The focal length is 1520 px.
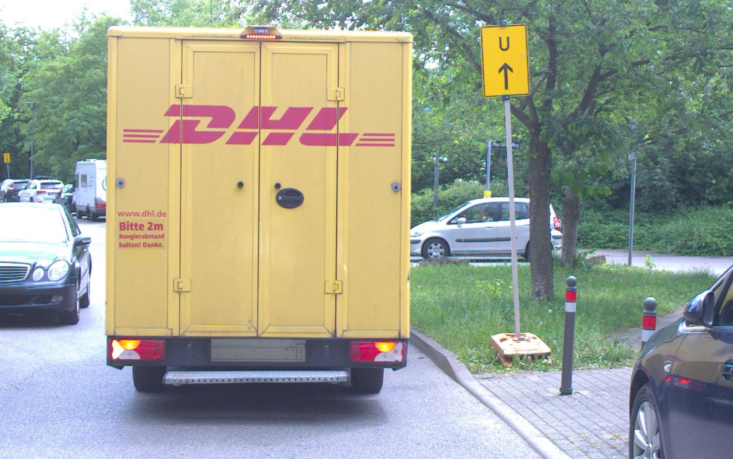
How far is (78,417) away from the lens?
10510 millimetres

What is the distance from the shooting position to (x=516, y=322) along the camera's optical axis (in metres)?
16.6

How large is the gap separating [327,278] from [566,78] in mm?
8606

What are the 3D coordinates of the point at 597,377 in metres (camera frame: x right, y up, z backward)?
(1.91, -1.21, -12.52)

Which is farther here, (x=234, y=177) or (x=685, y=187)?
(x=685, y=187)

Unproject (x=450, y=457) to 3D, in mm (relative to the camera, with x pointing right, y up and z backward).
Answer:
(502, -1355, -9087)

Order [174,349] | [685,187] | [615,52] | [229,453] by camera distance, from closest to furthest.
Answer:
1. [229,453]
2. [174,349]
3. [615,52]
4. [685,187]

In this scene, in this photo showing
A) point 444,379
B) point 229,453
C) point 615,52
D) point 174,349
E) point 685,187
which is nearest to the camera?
point 229,453

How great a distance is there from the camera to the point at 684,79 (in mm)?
19942

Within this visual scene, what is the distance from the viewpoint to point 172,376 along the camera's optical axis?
11611mm

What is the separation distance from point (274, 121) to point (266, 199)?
20.5 inches

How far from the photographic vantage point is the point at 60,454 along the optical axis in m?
8.99

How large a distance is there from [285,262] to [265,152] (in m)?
0.74

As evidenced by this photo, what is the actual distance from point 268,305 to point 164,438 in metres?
1.15

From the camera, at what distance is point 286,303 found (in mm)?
10151

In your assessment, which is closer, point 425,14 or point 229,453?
point 229,453

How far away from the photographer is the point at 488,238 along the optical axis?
35.6m

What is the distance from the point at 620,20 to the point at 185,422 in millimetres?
8449

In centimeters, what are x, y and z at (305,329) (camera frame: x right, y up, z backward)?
(-41, -67, -1017)

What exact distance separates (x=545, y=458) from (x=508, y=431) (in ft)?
3.08

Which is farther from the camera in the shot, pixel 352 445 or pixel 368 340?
pixel 368 340

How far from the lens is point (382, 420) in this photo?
34.2ft

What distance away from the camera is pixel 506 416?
35.5 ft
